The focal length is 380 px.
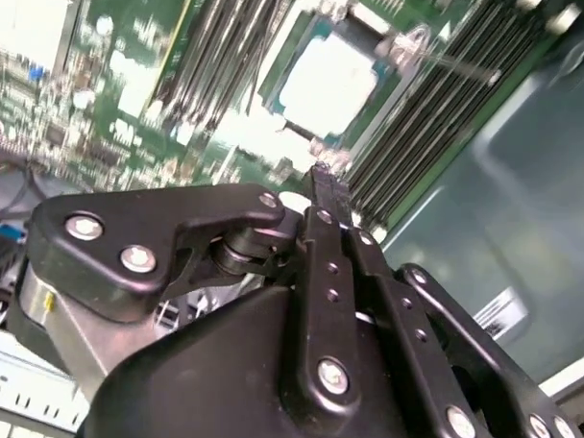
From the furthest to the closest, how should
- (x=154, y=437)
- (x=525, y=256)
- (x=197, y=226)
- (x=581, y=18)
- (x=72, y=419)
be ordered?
1. (x=72, y=419)
2. (x=581, y=18)
3. (x=525, y=256)
4. (x=197, y=226)
5. (x=154, y=437)

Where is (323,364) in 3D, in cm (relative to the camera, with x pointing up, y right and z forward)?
(-2.4, 0.5, 6.3)

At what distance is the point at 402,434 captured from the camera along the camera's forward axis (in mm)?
67

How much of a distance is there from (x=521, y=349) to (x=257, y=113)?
0.172 meters

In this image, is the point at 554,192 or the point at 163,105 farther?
the point at 163,105

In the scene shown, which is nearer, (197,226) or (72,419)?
(197,226)

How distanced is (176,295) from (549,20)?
0.211 meters

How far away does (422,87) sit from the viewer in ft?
0.701

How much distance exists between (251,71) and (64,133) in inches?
4.95

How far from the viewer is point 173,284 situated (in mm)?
95

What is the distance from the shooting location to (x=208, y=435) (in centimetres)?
5.2

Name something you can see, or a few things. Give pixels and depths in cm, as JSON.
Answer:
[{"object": "pale cpu", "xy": [329, 83], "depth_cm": 20.8}]

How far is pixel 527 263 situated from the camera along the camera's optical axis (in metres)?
0.156

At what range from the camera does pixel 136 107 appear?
8.94 inches

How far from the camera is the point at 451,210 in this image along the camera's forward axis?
0.714 feet

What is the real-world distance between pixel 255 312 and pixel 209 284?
31 mm

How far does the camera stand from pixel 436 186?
0.240 m

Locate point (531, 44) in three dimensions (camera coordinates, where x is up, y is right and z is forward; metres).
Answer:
(0.092, 0.126, 0.198)
